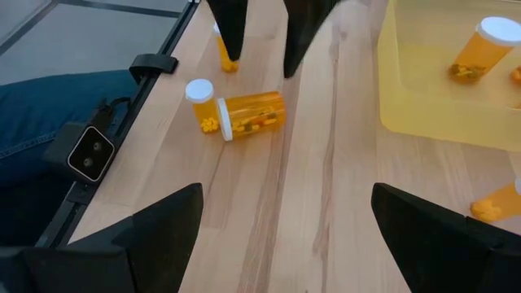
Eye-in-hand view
i wonder if the medicine bottle at <199, 88> is wider than 0.05 m
True or false? Answer: false
what depth is the medicine bottle at <199, 88> at
(Unit: m) Answer: 0.252 m
